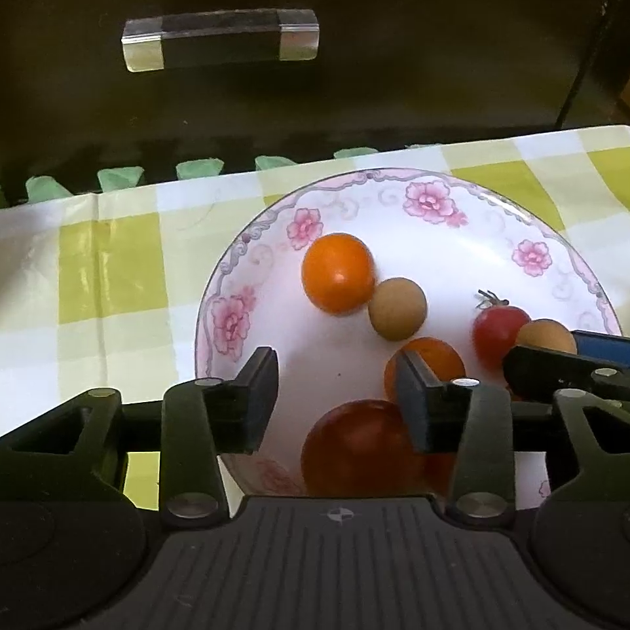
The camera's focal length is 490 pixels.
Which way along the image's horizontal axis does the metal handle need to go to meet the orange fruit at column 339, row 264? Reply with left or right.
right
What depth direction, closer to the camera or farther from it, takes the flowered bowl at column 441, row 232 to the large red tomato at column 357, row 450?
closer
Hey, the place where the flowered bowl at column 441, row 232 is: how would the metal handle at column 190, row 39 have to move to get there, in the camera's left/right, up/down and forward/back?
4.5 inches right; 3.2 inches down; 1.8 inches forward
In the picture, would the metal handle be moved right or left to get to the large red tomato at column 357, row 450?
right
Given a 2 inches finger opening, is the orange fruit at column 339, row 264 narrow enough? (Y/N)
Y
